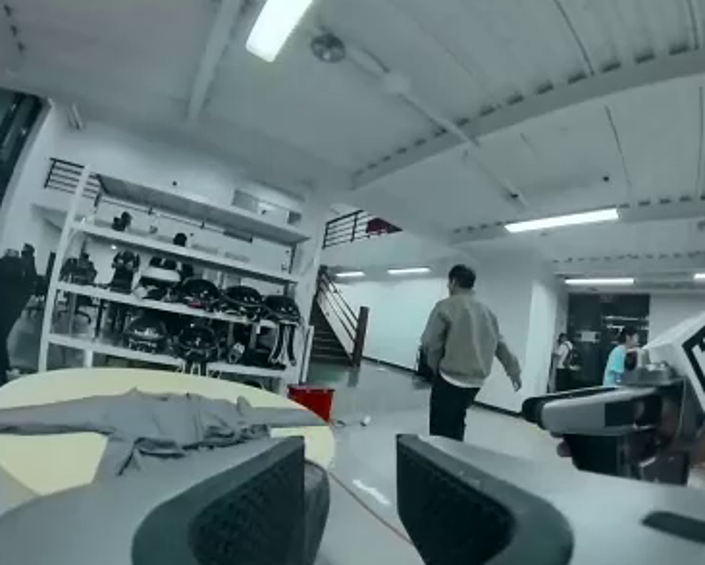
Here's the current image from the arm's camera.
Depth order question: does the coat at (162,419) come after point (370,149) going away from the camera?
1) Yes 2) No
2
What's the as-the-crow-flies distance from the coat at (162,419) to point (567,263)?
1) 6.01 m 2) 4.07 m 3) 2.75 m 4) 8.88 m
1
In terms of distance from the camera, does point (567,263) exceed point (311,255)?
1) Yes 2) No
1
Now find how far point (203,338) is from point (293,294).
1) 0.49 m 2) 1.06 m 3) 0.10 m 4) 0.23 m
2
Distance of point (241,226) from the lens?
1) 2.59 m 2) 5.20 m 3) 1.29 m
1
